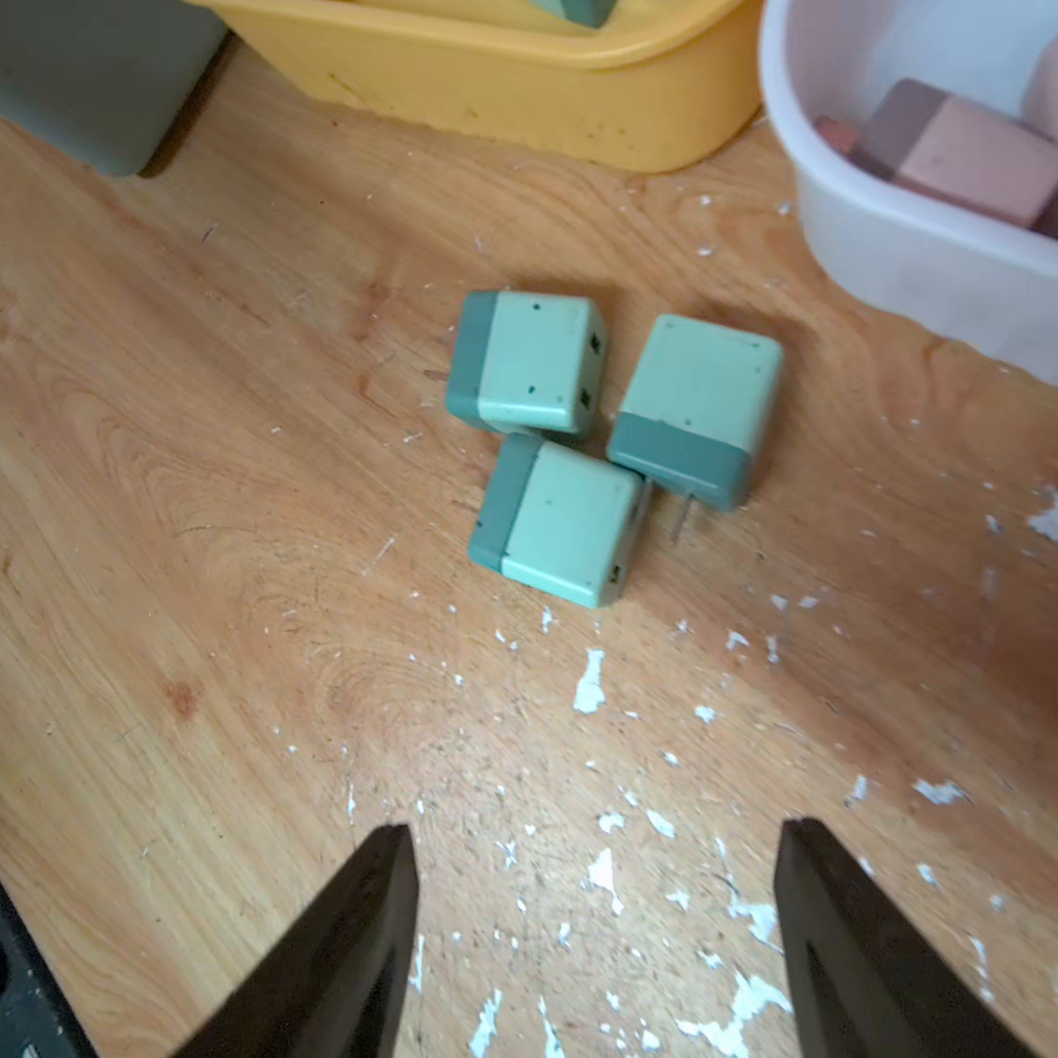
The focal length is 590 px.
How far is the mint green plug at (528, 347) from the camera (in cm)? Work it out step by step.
Physical size ≈ 4.1 cm
Edge pixels: (522, 428), (533, 294)
Size in the image = √((533 − 522)² + (428 − 294)²) = 134 px
Distance = focal length × physical size / size in the image = 590 × 4.1 / 134 = 18.1 cm
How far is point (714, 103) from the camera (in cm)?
17.6
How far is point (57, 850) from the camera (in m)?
0.252
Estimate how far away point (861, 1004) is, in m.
0.072
